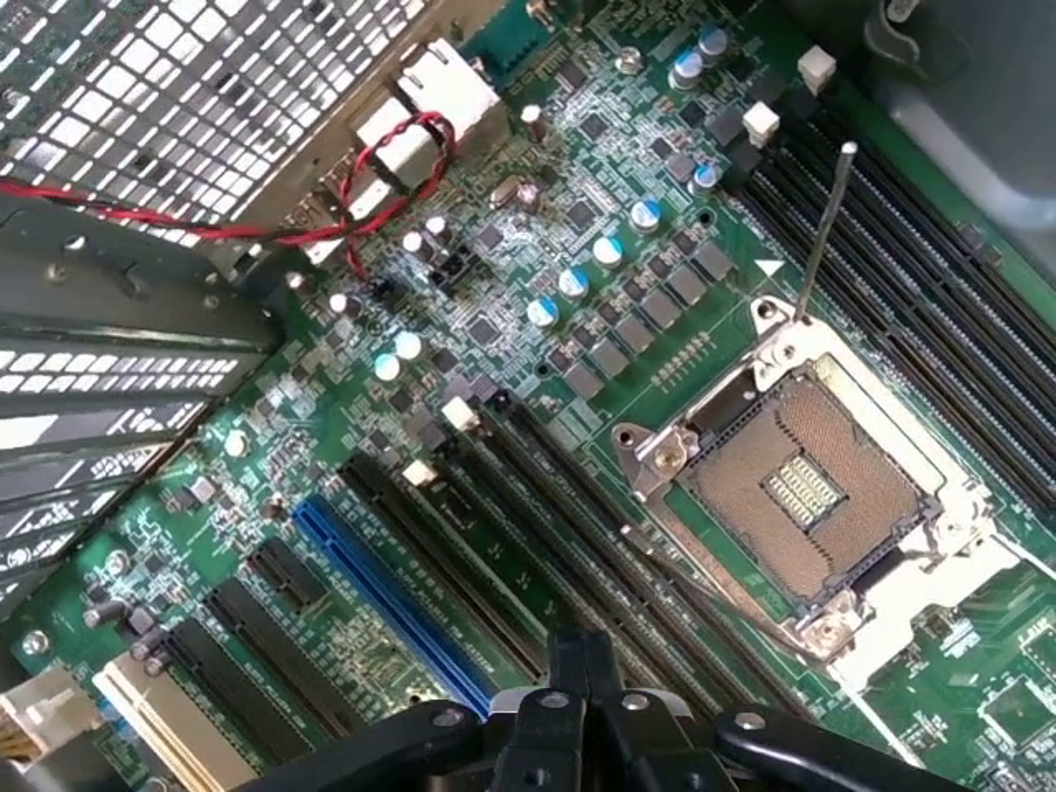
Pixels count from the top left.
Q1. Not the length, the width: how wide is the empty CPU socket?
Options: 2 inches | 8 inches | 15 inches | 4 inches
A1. 2 inches

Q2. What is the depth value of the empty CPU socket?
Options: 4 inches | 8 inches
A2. 8 inches

